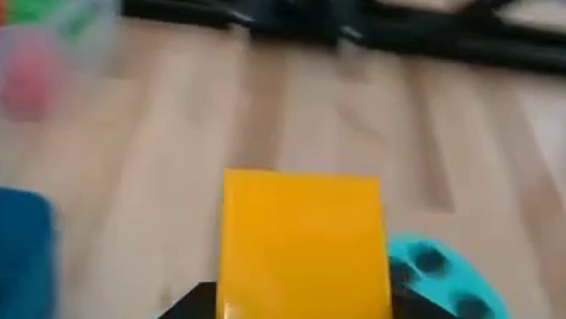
Which sits closer to the camera, point (x=302, y=107) or point (x=310, y=248), in this frame?
[1] point (x=302, y=107)
[2] point (x=310, y=248)
2
Checking: how far is point (x=450, y=210) from my camera right now?
[1] 18.4 cm
[2] 56.3 cm
[3] 38.7 cm
[4] 26.7 cm
3
how far is point (x=302, y=107) from point (x=65, y=268) in real life
[1] 49.7 cm
[2] 23.9 cm
2
Point (x=292, y=258) — depth?
[1] 16.8 cm
[2] 30.5 cm
[3] 9.3 cm
3
If I'm looking through this camera, how far away is point (x=486, y=94)?
[1] 11.4 cm
[2] 24.2 cm
[3] 5.4 cm
[4] 51.3 cm
4
What's the range from the camera to point (x=65, y=268)?
[1] 30.1 cm
[2] 21.2 cm
1
